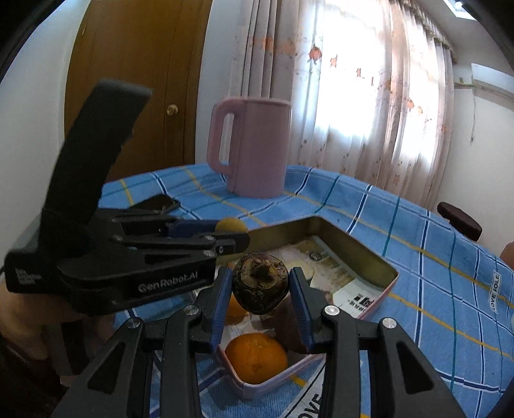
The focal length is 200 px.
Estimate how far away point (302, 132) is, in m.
1.001
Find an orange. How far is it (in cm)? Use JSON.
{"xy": [256, 358], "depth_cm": 10.5}
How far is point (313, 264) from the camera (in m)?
0.248
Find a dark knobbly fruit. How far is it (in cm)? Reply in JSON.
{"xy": [260, 282], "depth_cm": 11.4}
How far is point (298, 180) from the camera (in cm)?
48.5
